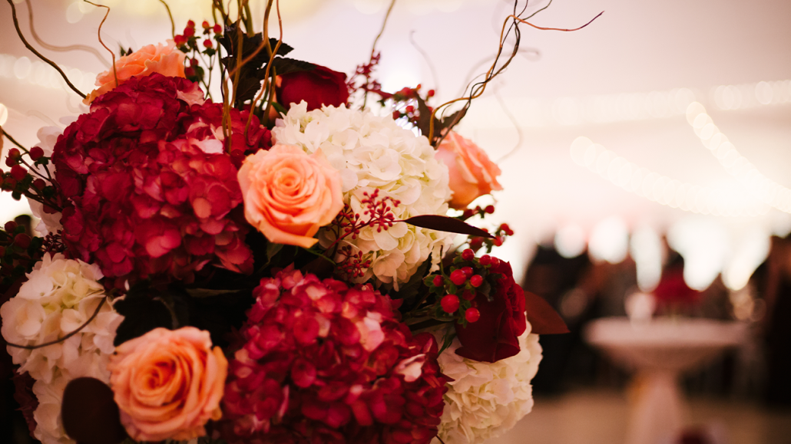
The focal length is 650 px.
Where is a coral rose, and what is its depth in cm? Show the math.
Position in the image: (167, 384)
Endpoints: (122, 422), (218, 347)
Apparent span = √((218 − 122)² + (422 − 347)²) = 122 px
Physical span ≈ 7.6 cm
Distance from the camera = focal length × physical span / apparent span = 650 × 7.6 / 122 = 40.5 cm
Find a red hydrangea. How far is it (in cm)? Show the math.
Position in the image: (155, 181)
Endpoints: (139, 78), (169, 277)
Apparent span = √((169 − 139)² + (277 − 78)²) = 201 px
Physical span ≈ 14.3 cm
Distance from the camera = focal length × physical span / apparent span = 650 × 14.3 / 201 = 46.2 cm
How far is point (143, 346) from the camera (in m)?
0.412
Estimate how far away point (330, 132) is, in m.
0.520
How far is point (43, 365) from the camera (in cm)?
47.9
